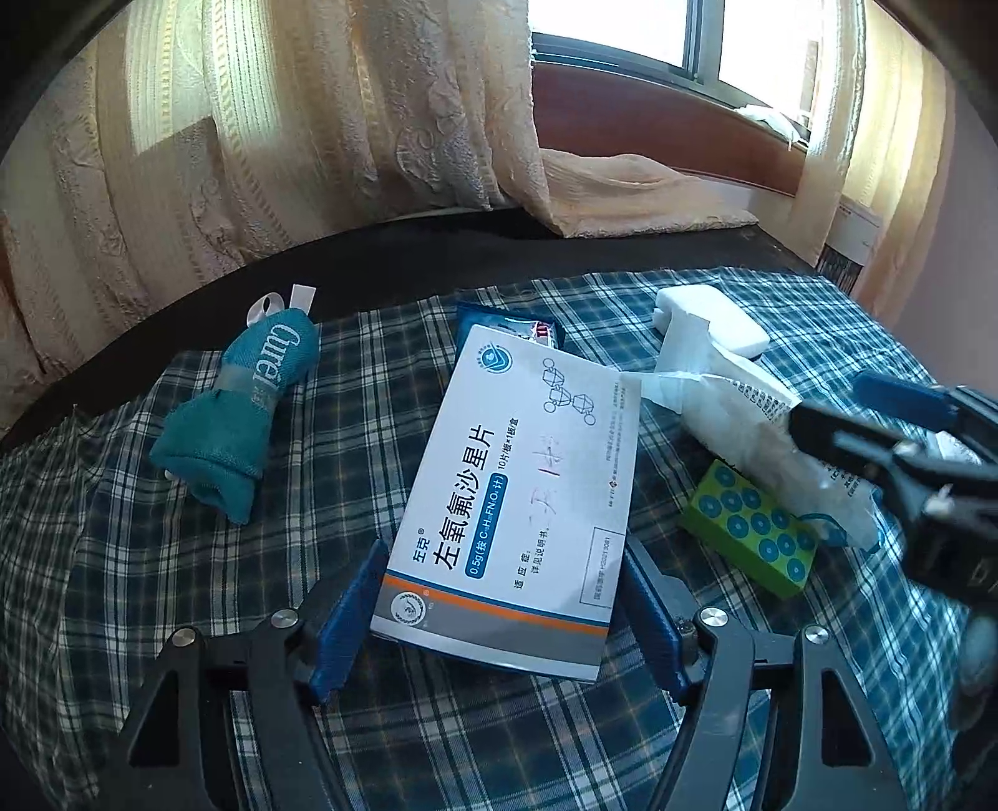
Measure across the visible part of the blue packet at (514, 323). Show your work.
Actual size ~ 5.0 cm
Edge pixels: (455, 328), (557, 321)
Apparent size = sqrt((557 - 455)**2 + (328 - 321)**2) = 102 px
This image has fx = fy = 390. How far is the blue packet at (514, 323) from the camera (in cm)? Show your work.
Distance = focal length * actual size / apparent size = 390 * 5.0 / 102 = 19.1 cm
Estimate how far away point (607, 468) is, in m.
0.114
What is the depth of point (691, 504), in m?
0.128
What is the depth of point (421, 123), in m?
0.176
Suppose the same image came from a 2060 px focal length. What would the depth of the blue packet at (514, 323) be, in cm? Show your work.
Distance = focal length * actual size / apparent size = 2060 * 5.0 / 102 = 101.0 cm
